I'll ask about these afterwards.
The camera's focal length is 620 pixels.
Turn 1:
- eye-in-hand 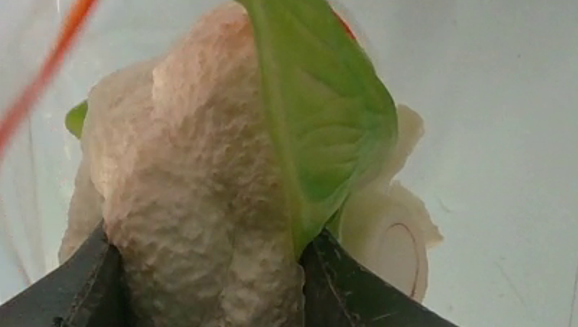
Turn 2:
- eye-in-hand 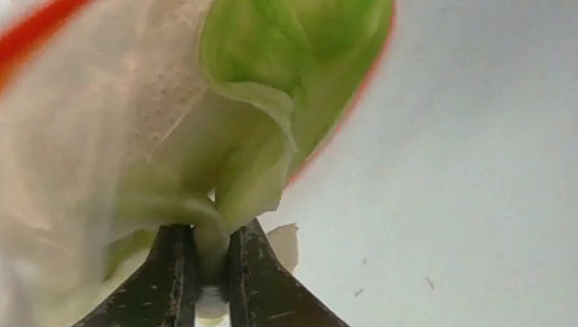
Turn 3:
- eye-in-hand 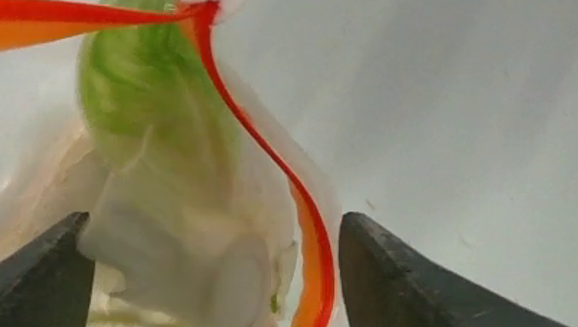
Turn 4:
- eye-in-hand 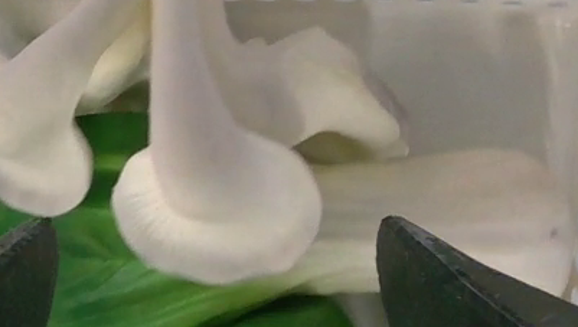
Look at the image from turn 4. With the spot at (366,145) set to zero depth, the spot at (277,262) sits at -29 mm.
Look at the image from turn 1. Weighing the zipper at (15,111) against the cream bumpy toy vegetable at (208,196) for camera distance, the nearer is the cream bumpy toy vegetable.
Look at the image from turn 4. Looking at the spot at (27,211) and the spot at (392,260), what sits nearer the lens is the spot at (392,260).
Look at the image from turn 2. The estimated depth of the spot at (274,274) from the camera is 105 mm.
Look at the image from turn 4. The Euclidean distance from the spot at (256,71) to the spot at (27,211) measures 95 mm.
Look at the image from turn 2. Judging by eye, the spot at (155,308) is 87 mm from the camera.
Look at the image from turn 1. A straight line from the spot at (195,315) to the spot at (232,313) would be 7 mm long.
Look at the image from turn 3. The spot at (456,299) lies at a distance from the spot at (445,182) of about 258 mm.
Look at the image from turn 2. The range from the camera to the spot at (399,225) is 351 mm.
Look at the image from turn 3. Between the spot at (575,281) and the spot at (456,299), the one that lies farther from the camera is the spot at (575,281).
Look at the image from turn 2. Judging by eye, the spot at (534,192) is 339 mm from the camera.
